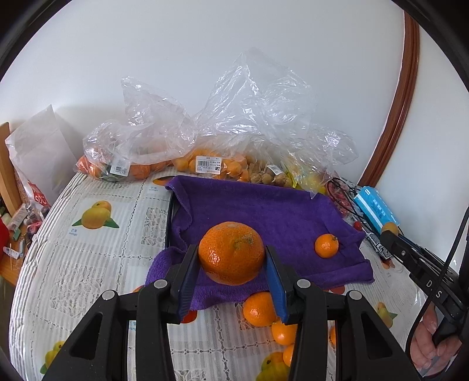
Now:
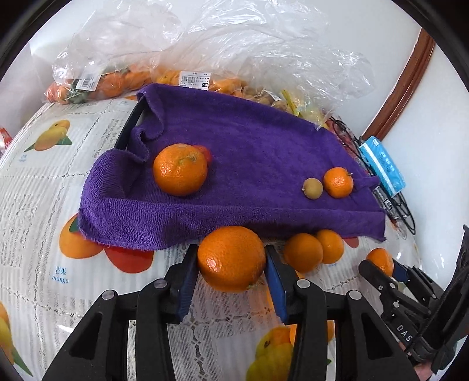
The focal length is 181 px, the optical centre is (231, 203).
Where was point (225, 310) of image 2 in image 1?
[241, 341]
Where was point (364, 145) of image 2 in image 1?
[358, 196]
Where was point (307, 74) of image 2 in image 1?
[300, 153]
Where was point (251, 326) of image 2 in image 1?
[258, 351]
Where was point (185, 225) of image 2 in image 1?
[218, 297]
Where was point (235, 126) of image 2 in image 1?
[244, 209]
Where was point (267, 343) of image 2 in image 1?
[269, 361]
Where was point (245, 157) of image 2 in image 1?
hidden
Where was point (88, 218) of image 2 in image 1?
hidden
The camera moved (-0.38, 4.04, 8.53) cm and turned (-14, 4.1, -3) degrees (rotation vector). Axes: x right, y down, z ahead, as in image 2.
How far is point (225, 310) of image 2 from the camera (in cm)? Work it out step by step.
Same point in image 1: (241, 341)
Lens distortion: too large to triangulate
Estimated depth ≈ 10.8 cm
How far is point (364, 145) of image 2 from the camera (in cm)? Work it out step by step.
Same point in image 1: (358, 196)
Lens distortion: too large to triangulate
Estimated depth ≈ 35.7 cm
